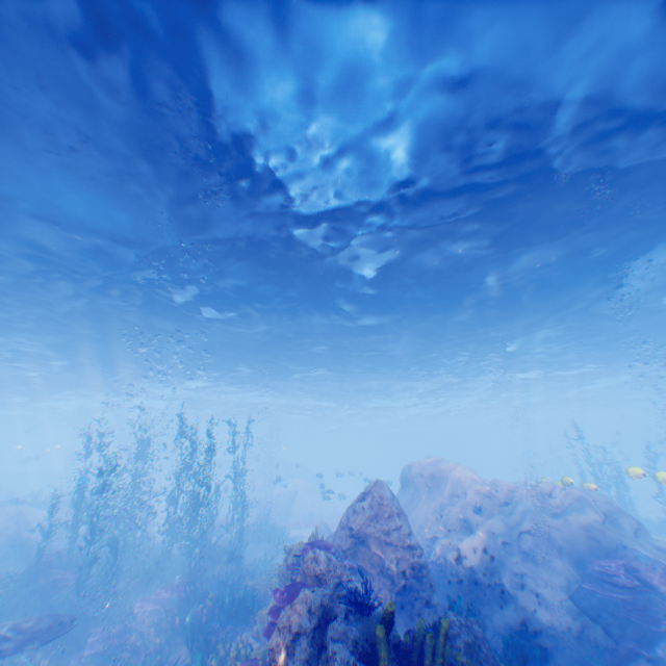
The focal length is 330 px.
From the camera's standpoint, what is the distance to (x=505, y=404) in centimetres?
4891

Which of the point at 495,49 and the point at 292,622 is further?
the point at 495,49

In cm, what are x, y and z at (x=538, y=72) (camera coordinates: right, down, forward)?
(426, -540, 690)

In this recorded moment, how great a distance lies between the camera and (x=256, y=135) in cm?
802

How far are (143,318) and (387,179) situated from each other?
14.5m

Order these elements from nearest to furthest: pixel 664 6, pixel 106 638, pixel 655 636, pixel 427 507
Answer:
pixel 664 6 < pixel 655 636 < pixel 106 638 < pixel 427 507

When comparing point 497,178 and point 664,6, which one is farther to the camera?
point 497,178

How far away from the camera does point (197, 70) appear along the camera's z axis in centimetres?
667

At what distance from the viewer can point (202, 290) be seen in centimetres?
1493

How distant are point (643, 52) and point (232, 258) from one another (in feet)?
39.5

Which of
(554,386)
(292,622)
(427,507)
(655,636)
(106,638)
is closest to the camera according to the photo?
(292,622)

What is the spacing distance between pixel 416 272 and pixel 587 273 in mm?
7609

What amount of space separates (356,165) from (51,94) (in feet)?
22.5

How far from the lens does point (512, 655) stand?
9734 millimetres

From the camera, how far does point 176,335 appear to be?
19812mm

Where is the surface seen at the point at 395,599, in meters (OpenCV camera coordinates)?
(1.80, 7.61, 9.50)

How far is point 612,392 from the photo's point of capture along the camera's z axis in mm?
42750

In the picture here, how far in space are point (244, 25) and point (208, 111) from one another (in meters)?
1.95

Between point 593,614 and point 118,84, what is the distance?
18.4 meters

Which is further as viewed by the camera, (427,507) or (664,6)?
(427,507)

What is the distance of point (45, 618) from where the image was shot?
8117mm

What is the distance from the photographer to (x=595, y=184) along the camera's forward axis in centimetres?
981

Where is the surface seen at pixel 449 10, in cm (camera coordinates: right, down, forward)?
(206, -572, 591)
